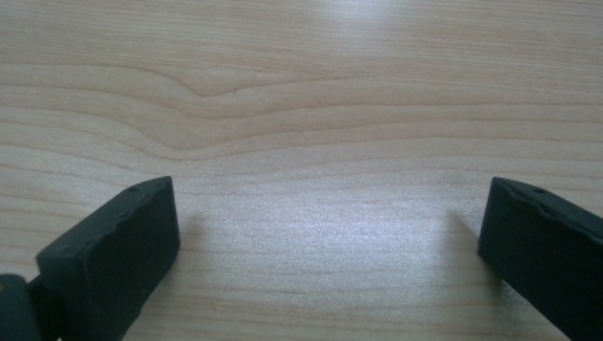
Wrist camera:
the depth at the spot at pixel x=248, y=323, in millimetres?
87 mm
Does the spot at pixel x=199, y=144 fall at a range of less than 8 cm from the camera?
No
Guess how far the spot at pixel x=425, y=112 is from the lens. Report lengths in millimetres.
119 mm
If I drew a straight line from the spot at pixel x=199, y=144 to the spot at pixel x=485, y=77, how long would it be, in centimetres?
11.7 cm
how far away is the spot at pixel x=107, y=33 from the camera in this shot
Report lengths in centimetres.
13.9 cm
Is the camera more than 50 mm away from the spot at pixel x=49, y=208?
Yes
